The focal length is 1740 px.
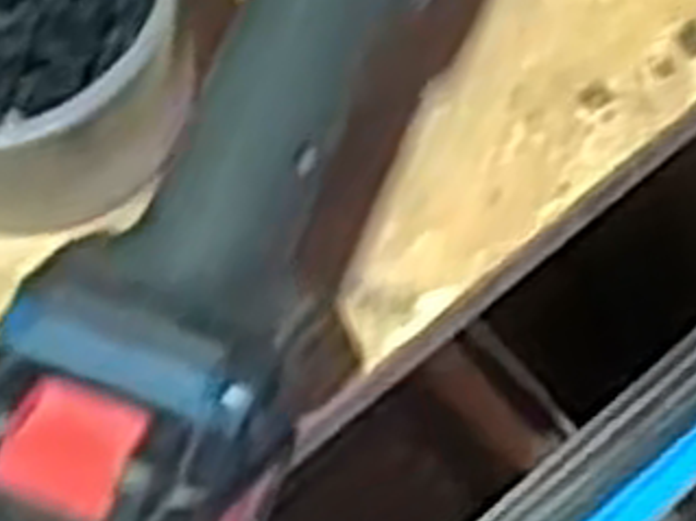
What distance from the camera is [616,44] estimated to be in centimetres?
59.5

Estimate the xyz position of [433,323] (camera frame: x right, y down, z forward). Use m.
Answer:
(0.028, 0.020, 0.566)

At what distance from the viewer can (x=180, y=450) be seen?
17.19 inches

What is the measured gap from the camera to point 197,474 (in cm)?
43.7

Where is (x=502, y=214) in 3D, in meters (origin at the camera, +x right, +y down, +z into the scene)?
(0.051, -0.015, 0.575)

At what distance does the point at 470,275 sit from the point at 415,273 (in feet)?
0.058

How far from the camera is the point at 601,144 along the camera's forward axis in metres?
0.578

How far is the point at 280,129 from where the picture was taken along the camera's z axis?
19.43 inches

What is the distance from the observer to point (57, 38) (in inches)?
20.62

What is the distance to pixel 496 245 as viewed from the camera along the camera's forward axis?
572mm

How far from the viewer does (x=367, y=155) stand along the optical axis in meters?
0.580

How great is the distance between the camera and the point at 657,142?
1.940 feet

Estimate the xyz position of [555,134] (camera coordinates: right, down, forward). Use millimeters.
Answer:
(70, -43, 581)
